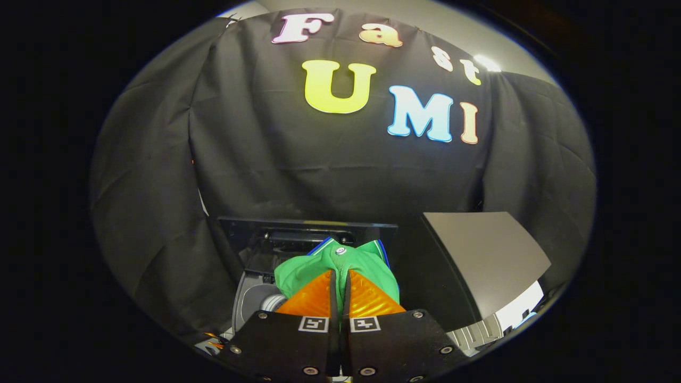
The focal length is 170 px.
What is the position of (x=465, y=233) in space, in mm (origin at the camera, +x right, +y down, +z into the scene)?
(262, 86, 307)

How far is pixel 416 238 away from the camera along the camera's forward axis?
386 mm

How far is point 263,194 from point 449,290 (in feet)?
2.535

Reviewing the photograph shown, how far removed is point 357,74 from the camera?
1.931 feet

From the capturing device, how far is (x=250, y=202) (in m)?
0.713

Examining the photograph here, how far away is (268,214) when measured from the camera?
0.769m

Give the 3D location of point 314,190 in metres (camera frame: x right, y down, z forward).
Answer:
(-0.139, -0.046, 0.795)

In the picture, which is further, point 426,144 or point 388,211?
point 388,211

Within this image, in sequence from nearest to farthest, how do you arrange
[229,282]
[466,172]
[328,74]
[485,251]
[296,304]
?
1. [296,304]
2. [485,251]
3. [328,74]
4. [229,282]
5. [466,172]

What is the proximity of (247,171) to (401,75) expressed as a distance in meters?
0.889

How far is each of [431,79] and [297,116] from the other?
0.727 m

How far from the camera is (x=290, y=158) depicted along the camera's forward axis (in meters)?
0.704

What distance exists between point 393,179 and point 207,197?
0.902 m

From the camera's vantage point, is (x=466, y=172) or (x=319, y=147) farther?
(x=466, y=172)

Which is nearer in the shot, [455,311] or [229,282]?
[455,311]

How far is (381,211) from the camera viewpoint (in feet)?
3.032

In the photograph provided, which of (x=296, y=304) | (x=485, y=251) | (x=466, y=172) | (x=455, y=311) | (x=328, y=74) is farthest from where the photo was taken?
(x=466, y=172)

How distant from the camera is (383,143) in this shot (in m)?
0.773

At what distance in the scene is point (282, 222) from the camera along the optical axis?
31.5 cm

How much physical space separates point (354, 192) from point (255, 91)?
0.706 meters

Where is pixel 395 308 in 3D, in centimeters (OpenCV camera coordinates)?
(2.9, 7.2, 7.8)

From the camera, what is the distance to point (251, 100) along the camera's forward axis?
52.0cm

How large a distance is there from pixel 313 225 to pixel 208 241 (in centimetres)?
62.2
